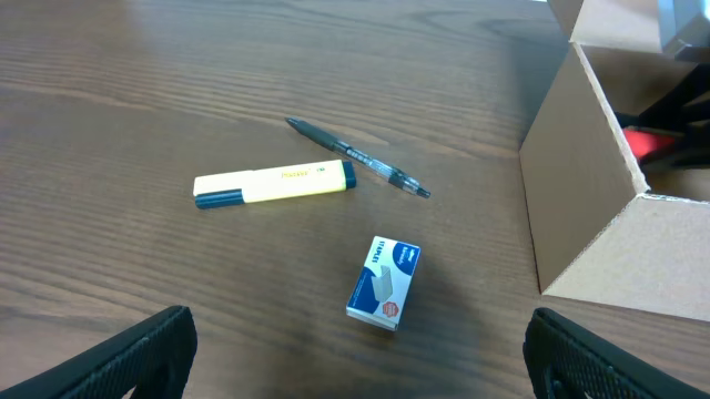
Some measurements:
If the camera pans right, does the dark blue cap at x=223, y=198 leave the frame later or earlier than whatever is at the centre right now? Earlier.
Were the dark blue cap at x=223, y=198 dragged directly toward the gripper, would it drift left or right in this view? Right.
